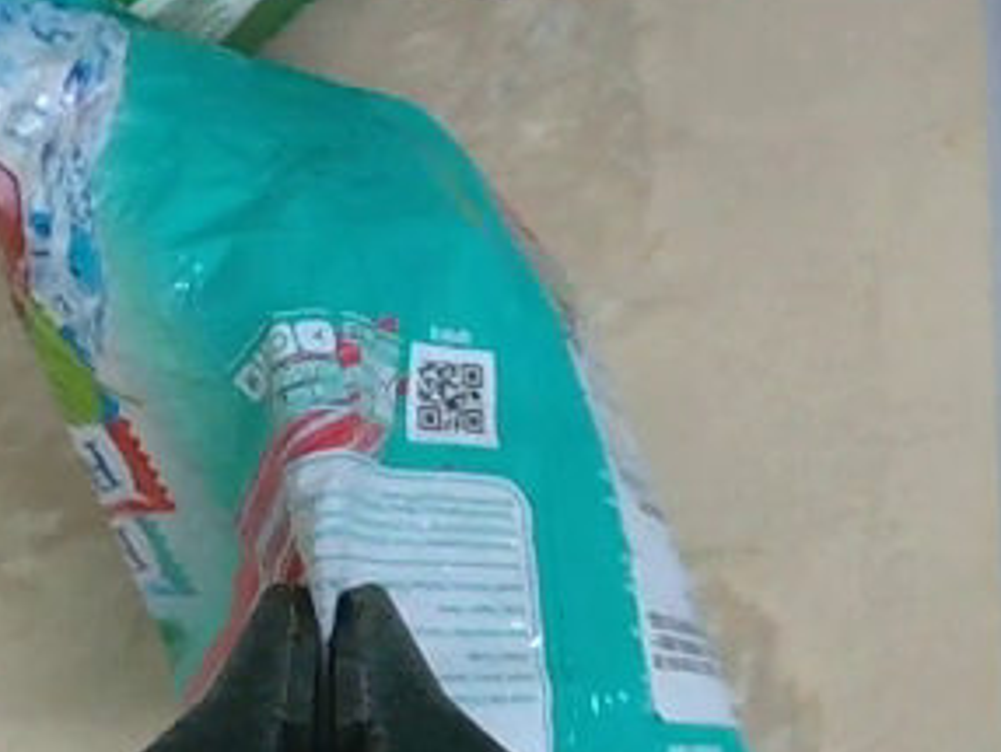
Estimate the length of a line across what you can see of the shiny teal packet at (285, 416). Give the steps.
True size ≈ 6.2 cm
Edge pixels: (100, 494), (558, 303)
Size in pixels = √((558 - 100)² + (494 - 303)²) = 496 px
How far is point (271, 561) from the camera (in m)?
0.15
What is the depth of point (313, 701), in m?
0.11
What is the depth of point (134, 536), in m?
0.17
